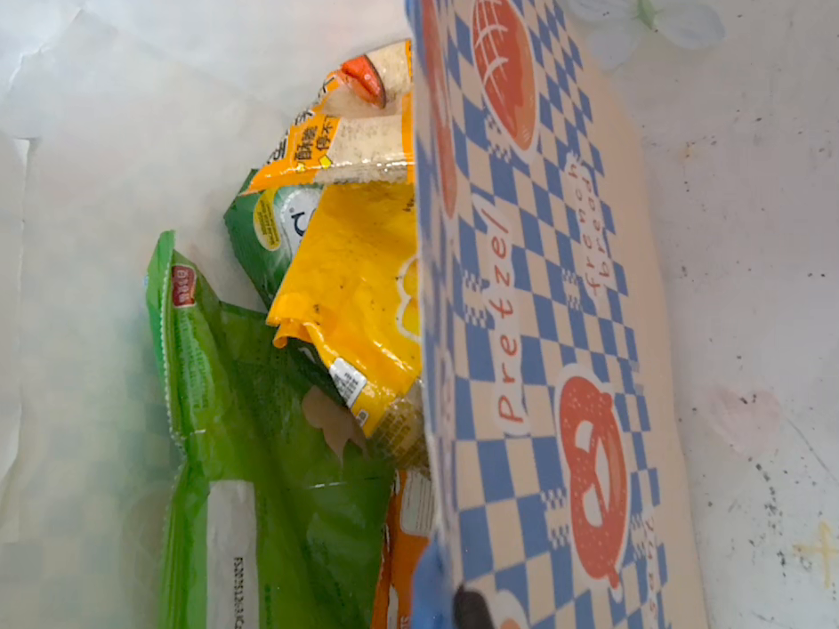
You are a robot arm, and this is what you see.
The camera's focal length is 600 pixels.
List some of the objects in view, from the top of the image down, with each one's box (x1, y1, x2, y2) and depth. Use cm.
orange snack packet: [244, 40, 414, 194]; 23.0 cm
yellow snack packet: [267, 182, 425, 467]; 22.0 cm
green snack packet: [224, 185, 322, 306]; 31.1 cm

